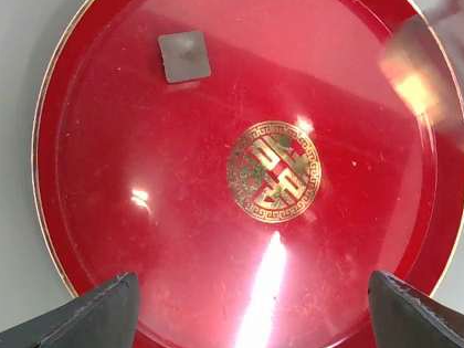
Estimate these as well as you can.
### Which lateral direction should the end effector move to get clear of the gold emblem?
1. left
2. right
1

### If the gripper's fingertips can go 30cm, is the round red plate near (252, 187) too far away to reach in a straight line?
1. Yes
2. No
2

